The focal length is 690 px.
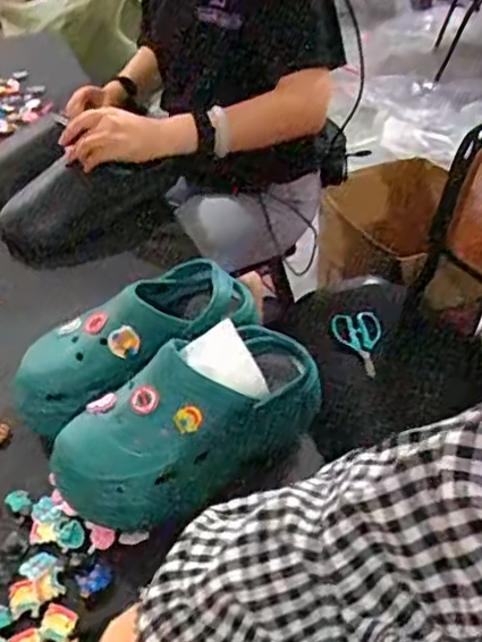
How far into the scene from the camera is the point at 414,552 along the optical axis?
296 mm

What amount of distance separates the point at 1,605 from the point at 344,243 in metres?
1.18

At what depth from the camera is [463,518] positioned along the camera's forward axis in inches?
10.52

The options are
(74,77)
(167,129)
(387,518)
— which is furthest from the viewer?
(74,77)

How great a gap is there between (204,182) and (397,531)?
94.7cm

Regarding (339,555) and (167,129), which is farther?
(167,129)

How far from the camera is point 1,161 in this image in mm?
990

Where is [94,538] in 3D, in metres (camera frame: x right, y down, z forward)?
(-0.130, 0.193, 0.620)

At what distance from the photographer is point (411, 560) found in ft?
0.98

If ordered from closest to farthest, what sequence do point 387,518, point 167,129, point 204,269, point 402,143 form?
point 387,518
point 204,269
point 167,129
point 402,143

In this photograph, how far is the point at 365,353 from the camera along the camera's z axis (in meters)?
1.28

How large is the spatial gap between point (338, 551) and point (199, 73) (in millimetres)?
1047

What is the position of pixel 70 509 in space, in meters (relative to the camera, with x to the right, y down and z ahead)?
(-0.156, 0.172, 0.636)

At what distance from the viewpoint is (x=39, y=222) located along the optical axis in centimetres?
92.6

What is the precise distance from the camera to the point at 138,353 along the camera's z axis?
0.67 m

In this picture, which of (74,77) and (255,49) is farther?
(74,77)

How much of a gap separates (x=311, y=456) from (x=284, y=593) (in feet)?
0.90

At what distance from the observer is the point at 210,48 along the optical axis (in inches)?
44.29

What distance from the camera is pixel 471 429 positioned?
275 mm

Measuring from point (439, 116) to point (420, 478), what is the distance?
8.688 ft

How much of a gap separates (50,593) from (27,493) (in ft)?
0.34

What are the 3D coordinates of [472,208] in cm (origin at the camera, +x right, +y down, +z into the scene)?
(46.2, -22.6, 136.8)

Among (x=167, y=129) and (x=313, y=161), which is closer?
(x=167, y=129)
